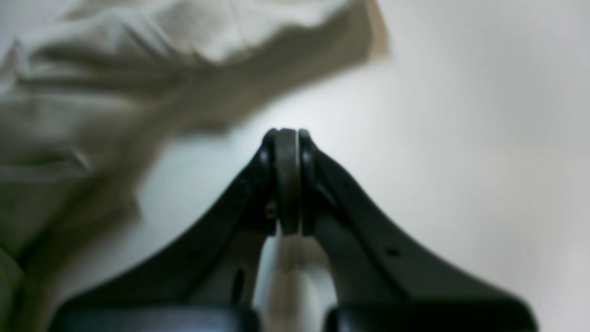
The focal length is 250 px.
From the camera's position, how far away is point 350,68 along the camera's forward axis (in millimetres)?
160

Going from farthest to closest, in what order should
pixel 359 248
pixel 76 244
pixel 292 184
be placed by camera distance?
pixel 76 244 > pixel 292 184 > pixel 359 248

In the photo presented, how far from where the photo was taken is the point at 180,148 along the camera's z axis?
0.156 m

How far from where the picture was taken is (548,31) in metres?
0.154

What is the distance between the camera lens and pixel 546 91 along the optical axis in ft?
0.469

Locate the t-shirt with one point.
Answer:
(115, 69)

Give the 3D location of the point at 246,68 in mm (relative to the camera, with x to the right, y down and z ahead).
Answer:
(-31, -62, 160)

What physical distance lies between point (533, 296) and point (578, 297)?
0.065 ft

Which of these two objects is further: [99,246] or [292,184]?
[99,246]

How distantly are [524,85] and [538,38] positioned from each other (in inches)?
1.47

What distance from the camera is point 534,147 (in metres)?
0.134

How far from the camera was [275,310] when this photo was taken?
127 millimetres

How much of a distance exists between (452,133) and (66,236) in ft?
0.729

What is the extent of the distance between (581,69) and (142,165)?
26.9 centimetres

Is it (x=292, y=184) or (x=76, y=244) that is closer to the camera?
(x=292, y=184)

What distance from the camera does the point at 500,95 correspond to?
0.146 metres

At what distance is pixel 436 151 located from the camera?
0.139 m

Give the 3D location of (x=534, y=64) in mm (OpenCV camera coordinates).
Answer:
(143, -61, 149)
